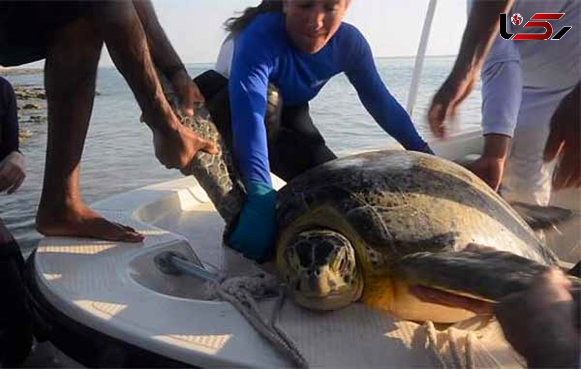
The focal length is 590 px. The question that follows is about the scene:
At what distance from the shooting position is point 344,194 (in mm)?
1396

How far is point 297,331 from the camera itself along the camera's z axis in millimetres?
1138

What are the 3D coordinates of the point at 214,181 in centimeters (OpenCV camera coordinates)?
(-20, -1, 156)

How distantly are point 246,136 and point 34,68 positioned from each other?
615mm

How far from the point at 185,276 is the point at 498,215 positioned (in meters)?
0.79

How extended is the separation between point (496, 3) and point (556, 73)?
0.74m

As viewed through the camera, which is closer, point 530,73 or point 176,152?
point 176,152

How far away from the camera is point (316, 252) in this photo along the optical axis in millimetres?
1249

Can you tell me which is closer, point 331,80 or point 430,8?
point 331,80

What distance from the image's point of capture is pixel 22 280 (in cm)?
142

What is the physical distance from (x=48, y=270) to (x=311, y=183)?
2.17 ft

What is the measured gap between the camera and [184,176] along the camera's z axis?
248 centimetres

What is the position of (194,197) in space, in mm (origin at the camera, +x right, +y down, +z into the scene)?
(-365, 49, 2229)

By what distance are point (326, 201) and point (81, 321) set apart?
605 mm

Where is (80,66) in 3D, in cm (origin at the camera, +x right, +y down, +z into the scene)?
(-50, -28, 139)

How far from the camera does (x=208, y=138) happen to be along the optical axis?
1609mm

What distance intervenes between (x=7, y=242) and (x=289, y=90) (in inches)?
34.4

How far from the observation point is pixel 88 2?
1.27 meters

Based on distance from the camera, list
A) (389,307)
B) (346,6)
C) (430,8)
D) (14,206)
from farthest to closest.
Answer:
(430,8) > (14,206) > (346,6) > (389,307)

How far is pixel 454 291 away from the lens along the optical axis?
1.07 metres

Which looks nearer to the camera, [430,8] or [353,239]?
[353,239]

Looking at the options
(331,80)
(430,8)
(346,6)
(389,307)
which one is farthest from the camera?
(430,8)

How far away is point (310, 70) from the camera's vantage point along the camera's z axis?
5.55 ft
